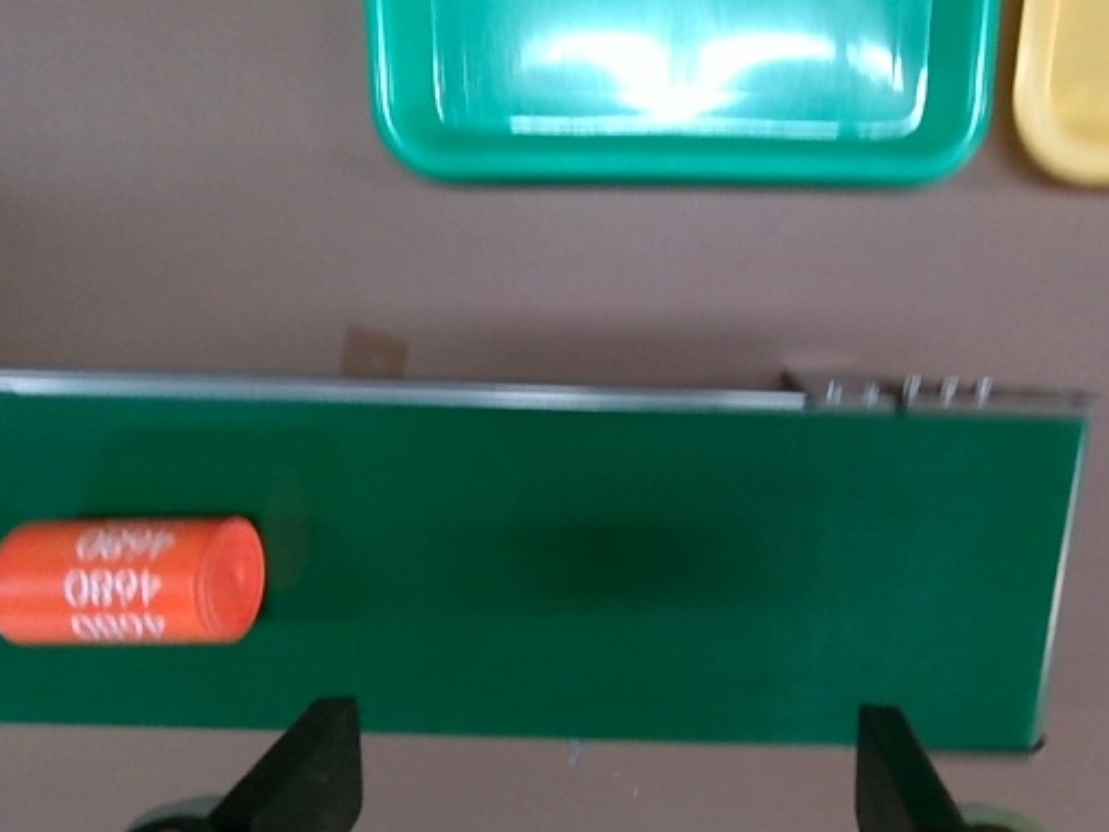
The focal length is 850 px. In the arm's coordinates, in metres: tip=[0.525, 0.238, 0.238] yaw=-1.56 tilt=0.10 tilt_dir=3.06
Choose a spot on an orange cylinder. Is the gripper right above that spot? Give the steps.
Orange cylinder: pixel (90, 579)
Where the gripper would land: (644, 477)
Error right in the picture: about -0.201 m
Error up in the picture: about -0.027 m
Picture right, in the arm's axes = (cos(yaw), sin(yaw)) = (cos(-1.56), sin(-1.56)) = (0.011, -1.000)
Picture up, in the arm's axes = (-sin(yaw), cos(yaw)) = (1.000, 0.011)
Move = error right * picture right + error up * picture up = -0.201 * (0.011, -1.000) + (-0.027) * (1.000, 0.011) = (-0.029, 0.201) m
Goal = tip + move = (0.525, 0.238) + (-0.029, 0.201) = (0.496, 0.439) m
Distance to move = sqrt((-0.029)^2 + 0.201^2) = 0.203 m
Lined up (within 0.02 m)? 0.203 >= 0.02, so no
